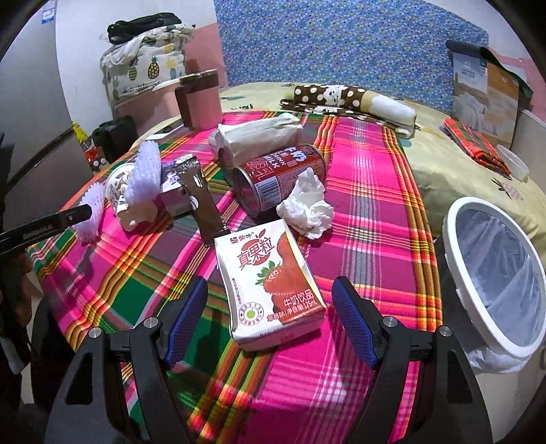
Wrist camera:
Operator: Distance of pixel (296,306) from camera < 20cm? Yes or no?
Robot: Yes.
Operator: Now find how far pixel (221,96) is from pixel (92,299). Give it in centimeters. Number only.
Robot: 124.5
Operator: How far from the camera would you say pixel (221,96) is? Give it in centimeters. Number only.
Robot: 105.5
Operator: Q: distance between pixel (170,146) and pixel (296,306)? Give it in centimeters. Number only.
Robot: 39.4
